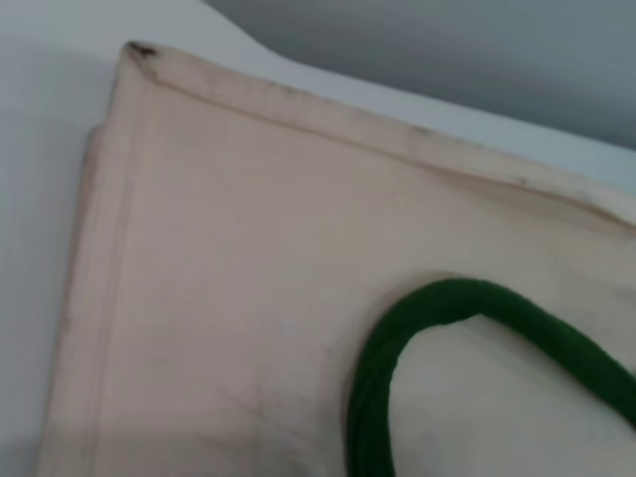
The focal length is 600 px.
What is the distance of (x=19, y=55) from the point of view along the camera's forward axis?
23.7cm

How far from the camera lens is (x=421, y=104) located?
341 millimetres

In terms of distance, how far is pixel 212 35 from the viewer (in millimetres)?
285

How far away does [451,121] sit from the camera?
348 millimetres

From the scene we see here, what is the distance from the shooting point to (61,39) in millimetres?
246

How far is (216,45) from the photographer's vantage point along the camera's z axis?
284mm

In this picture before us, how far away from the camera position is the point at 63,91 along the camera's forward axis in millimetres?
244

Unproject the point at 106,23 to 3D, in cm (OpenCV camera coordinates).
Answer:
(-8.6, -9.2, 25.7)

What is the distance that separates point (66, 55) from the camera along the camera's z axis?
247 millimetres

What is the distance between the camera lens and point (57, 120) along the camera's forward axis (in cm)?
24.0
